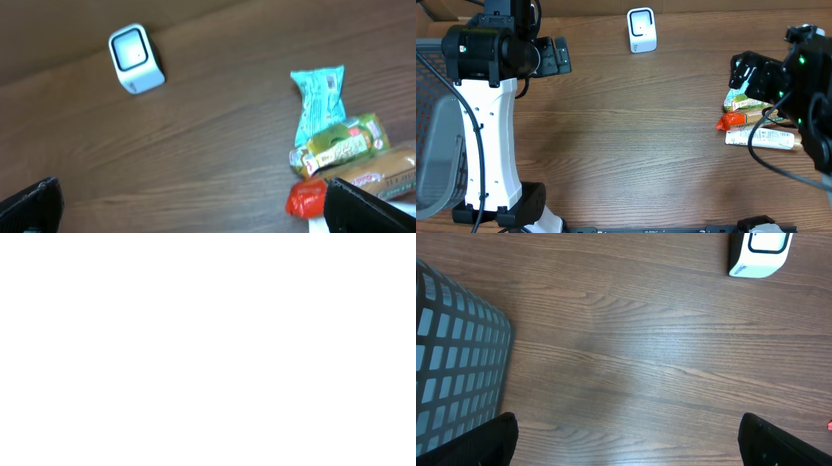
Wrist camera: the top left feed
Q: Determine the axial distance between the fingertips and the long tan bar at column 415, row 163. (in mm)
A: Estimated 199 millimetres.
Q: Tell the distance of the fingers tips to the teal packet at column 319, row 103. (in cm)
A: Around 40.7 centimetres to the teal packet at column 319, row 103.
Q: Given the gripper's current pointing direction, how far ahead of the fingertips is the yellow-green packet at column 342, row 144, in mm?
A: Still 247 millimetres.
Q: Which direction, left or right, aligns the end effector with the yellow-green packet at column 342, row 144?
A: The answer is right.
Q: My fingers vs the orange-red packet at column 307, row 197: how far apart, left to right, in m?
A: My estimate is 0.150 metres right.
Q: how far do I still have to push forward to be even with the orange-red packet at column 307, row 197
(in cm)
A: Something like 19.3 centimetres.
